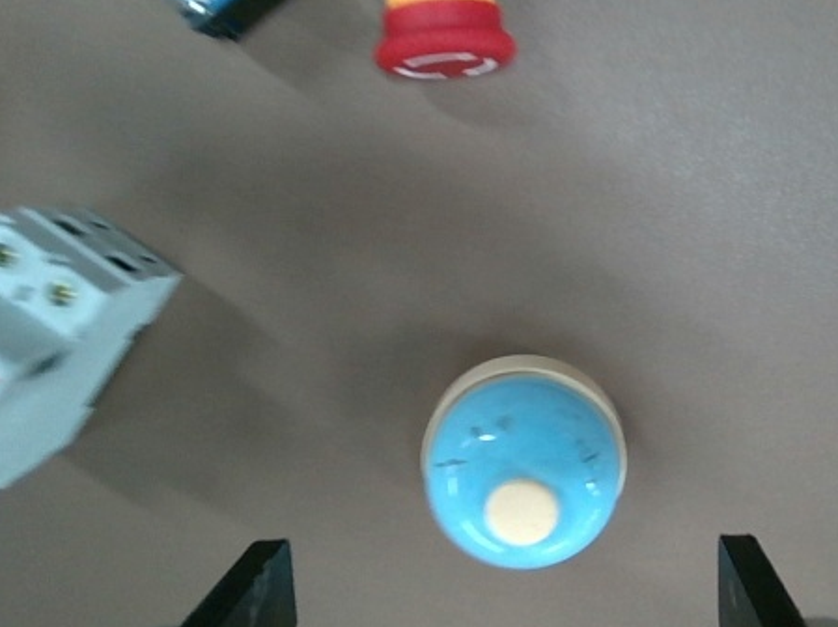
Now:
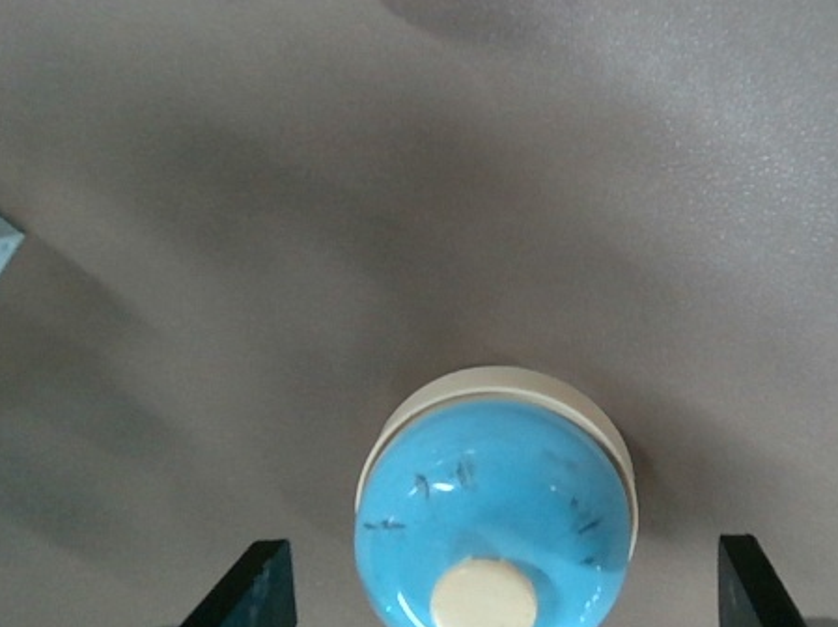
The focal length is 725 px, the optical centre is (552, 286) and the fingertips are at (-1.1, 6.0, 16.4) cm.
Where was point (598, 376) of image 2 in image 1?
[593, 358]
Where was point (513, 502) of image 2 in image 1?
[537, 443]
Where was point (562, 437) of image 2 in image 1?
[569, 399]
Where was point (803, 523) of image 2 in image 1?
[745, 461]
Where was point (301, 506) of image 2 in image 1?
[382, 460]
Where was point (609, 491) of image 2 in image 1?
[603, 434]
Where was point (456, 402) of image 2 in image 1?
[494, 379]
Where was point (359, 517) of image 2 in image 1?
[428, 461]
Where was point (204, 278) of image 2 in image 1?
[312, 301]
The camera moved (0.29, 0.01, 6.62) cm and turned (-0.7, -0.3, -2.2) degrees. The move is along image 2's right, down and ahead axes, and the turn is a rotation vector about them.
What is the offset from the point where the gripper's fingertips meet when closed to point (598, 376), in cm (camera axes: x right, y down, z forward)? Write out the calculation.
In image 1: (593, 358)
Lens distortion: small
With the camera's turn undone = (593, 358) rotated by (0.7, 0.3, 2.2) degrees = (594, 351)
Shift in y = 351 - 376 = -25 px
Pixels from centre = 351 - 286 = 65 px
Depth = (focal length * move down - pixels from centre * move ahead) / shift = (725 * 0.01 - 65 * 6.62) / (-25) = (7.25 - 430.3) / (-25) = -423.05 / (-25) = 16.9 cm
Right of the camera = (x - centre x) * depth / focal length = (598 - 552) * 16.9 / 725 = 1.1 cm
Down from the camera = (y - centre y) * depth / focal length = (376 - 286) * 16.9 / 725 = 2.1 cm
Offset = (right, down, depth) - fingertips = (1.1, 2.1, 16.9) - (-1.1, 6.0, 16.4) = (2.2, -3.9, 0.5) cm
If I closed now, would that point be between the fingertips? no
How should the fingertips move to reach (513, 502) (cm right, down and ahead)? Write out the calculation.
In image 1: (537, 443)
Lens distortion: small
With the camera's turn undone = (537, 443) rotated by (0.7, 0.3, 2.2) degrees = (535, 433)
Shift in y = 433 - 502 = -69 px
Pixels from centre = 433 - 286 = 147 px
Depth = (focal length * move down - pixels from centre * move ahead) / shift = (725 * 0.01 - 147 * 6.62) / (-69) = (7.25 - 973.14) / (-69) = -965.89 / (-69) = 14.0 cm
Right of the camera = (x - centre x) * depth / focal length = (513 - 552) * 14.0 / 725 = -0.8 cm
Down from the camera = (y - centre y) * depth / focal length = (502 - 286) * 14.0 / 725 = 4.2 cm
Offset = (right, down, depth) - fingertips = (-0.8, 4.2, 14.0) - (-1.1, 6.0, 16.4) = (0.3, -1.8, -2.4) cm
If I closed now, would that point be between the fingertips? no
